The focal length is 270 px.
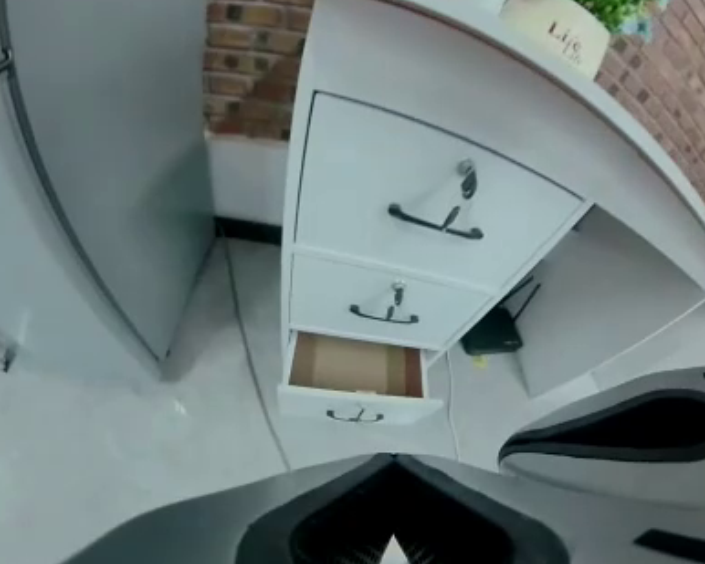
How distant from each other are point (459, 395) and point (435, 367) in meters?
0.112

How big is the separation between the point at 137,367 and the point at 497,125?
72.4 cm

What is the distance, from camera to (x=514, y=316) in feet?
3.102

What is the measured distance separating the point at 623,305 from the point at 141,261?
1.131 m

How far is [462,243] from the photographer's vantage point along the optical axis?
31.2 cm

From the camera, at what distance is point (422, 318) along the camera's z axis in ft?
1.439

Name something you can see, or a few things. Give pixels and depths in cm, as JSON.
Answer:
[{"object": "top drawer", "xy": [433, 196], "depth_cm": 26.9}, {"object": "small drawer handle", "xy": [355, 417], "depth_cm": 49.4}]

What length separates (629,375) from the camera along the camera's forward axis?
2.173 feet

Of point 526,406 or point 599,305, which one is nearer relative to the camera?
point 599,305

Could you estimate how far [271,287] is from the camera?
844mm

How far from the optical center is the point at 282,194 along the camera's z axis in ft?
2.718

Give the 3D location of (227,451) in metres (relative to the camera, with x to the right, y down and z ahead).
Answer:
(-0.296, 0.375, 0.537)

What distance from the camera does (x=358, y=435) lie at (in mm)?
621

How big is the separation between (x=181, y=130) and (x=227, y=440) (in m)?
0.698

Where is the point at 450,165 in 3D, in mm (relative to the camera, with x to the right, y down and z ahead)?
(88, -111, 241)

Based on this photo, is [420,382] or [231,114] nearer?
[420,382]

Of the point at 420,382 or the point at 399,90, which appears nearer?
the point at 399,90

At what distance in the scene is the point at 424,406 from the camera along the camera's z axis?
45.7 centimetres
